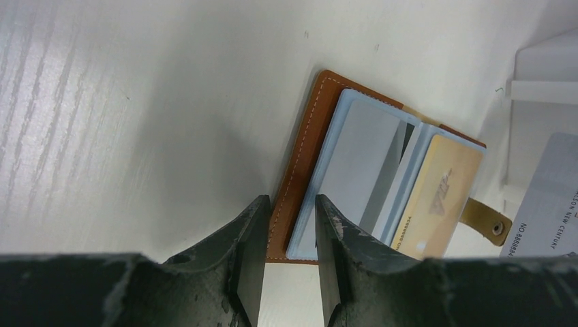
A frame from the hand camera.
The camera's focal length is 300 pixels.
point column 422, row 75 depth (from camera) (cm) = 16.7
point column 236, row 256 camera range (cm) = 7.7
distance camera to point column 326, row 170 (cm) = 14.8
point column 541, row 49 depth estimate (cm) = 20.1
depth to point column 452, row 278 (cm) = 3.2
point column 253, row 282/point column 355, row 201 farther from lens = point column 355, row 201
spatial distance point column 422, row 75 to point column 253, row 282 (cm) = 14.3
